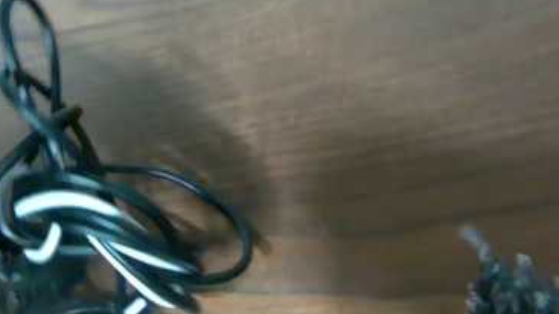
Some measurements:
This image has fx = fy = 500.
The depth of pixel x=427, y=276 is 19.8 centimeters.
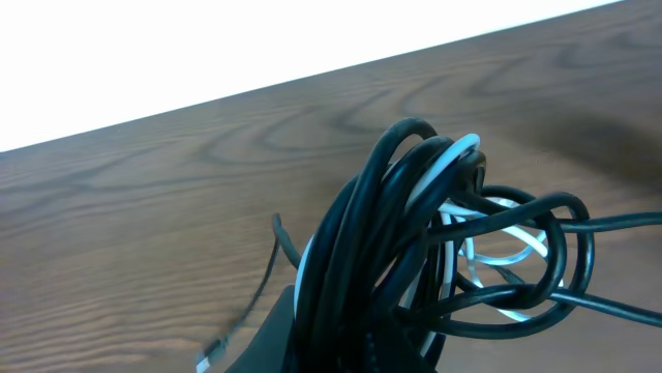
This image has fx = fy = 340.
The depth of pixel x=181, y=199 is 45.1 centimeters.
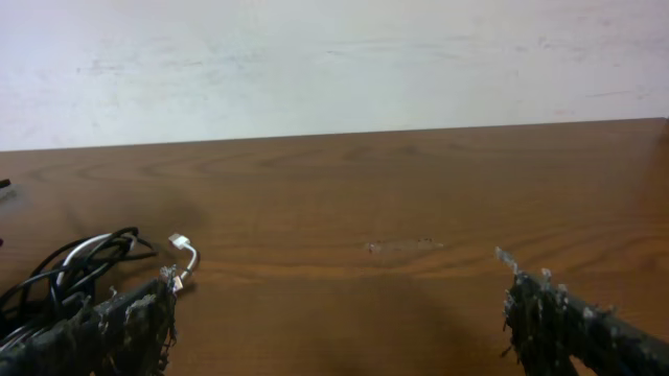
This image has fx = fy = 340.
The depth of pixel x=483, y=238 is 35.9 centimeters.
